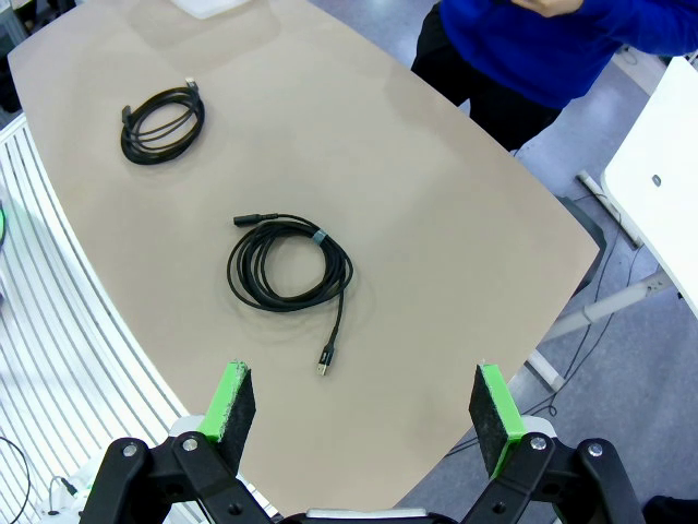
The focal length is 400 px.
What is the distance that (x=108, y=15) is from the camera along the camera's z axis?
0.64 metres

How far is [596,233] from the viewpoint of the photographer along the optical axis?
1.15m

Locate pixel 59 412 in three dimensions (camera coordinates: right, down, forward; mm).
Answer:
(-481, 236, 497)

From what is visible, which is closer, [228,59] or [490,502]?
[490,502]

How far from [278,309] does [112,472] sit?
1.241 feet

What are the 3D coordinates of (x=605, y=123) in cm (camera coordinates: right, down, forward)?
(162.1, -92.0, 200.8)

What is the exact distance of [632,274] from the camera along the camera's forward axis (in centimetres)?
161.8

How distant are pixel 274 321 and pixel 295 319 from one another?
0.081ft

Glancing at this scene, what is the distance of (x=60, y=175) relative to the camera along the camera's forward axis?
48.9 centimetres

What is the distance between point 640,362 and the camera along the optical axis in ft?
4.77

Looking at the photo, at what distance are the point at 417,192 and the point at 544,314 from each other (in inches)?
9.83

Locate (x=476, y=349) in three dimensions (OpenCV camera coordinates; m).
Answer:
(0.159, 0.101, 0.474)

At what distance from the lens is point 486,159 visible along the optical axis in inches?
22.97

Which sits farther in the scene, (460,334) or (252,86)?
(252,86)

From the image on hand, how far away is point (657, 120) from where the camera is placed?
74.3 cm

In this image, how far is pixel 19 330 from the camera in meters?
0.53

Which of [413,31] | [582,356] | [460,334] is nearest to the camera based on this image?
[460,334]

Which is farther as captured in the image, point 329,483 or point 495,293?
point 495,293

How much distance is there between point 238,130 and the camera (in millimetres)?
547

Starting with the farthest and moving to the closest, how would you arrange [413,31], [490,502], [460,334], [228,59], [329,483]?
1. [413,31]
2. [228,59]
3. [460,334]
4. [329,483]
5. [490,502]

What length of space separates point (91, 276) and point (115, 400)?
0.696ft

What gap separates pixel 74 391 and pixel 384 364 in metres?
0.50

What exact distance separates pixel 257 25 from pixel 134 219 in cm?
44.8
